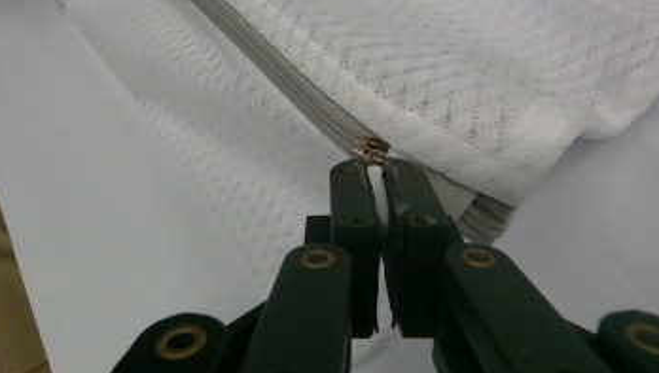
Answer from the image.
The estimated distance from the zipper slider @ [372, 150] to the spot at [44, 283] is 17 cm.
The spot at [366, 61] is farther from the camera than the spot at [442, 213] by 4 cm.
From where the picture was taken, the zipper slider @ [372, 150] is about 12 cm away.
The camera sees the spot at [495, 159] at a depth of 10 cm.
The distance separating the spot at [623, 89] and the spot at [249, 267] is roughly 14 cm.
